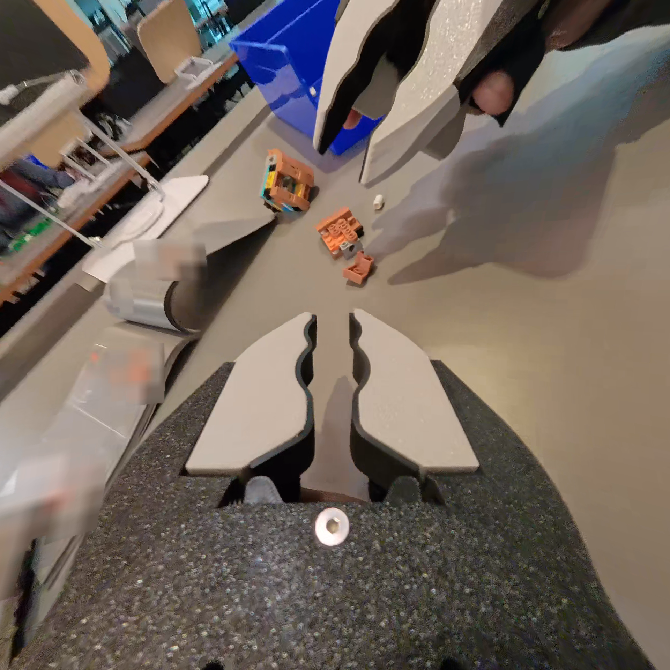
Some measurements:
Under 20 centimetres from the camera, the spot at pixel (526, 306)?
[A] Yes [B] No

A

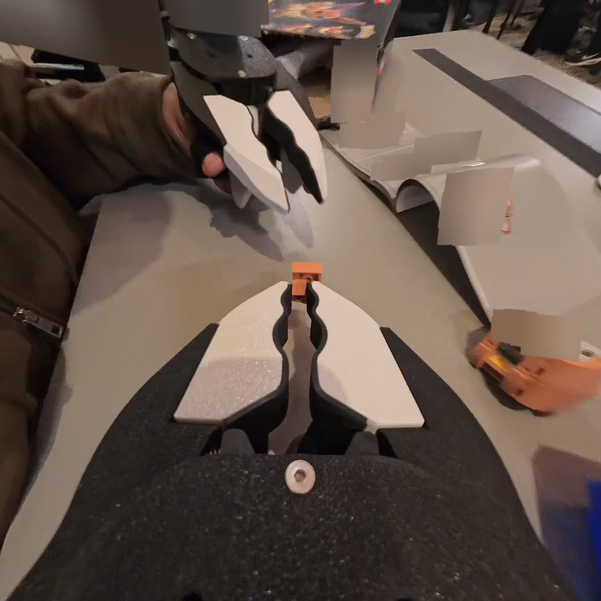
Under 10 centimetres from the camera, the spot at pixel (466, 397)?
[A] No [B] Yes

A

